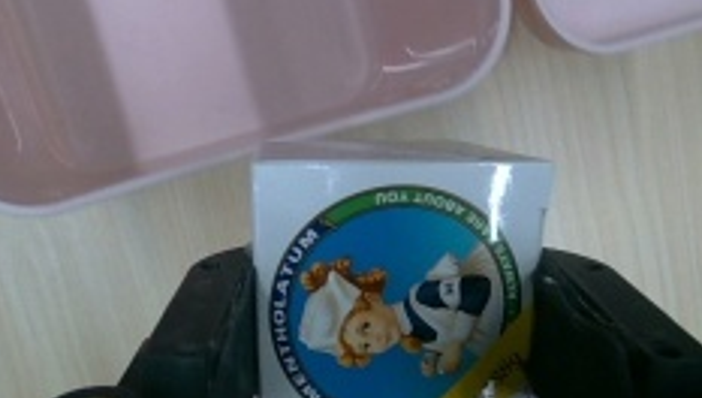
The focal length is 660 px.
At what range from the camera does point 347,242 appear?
92 millimetres

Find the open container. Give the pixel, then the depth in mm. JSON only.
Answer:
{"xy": [149, 31], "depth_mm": 289}

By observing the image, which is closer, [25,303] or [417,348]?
[417,348]

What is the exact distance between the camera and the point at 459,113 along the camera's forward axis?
322mm

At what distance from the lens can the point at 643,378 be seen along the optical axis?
0.071 meters

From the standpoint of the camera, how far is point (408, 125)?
31.7 cm

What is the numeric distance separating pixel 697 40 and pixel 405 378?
0.322m

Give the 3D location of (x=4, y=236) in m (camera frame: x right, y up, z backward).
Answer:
(-0.152, -0.017, -0.282)

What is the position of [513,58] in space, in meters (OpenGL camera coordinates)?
(0.079, 0.067, -0.326)

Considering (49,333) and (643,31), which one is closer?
(643,31)

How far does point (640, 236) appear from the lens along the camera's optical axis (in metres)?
0.349

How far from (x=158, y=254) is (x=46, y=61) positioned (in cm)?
9.4

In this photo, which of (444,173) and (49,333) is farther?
(49,333)

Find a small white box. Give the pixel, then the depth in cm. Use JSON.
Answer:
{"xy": [396, 303], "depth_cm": 9.4}

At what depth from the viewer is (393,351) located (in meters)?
0.094

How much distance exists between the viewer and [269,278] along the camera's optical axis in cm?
9.3

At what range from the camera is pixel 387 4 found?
0.303 meters

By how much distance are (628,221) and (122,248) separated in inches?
10.02

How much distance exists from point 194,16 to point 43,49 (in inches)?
2.55
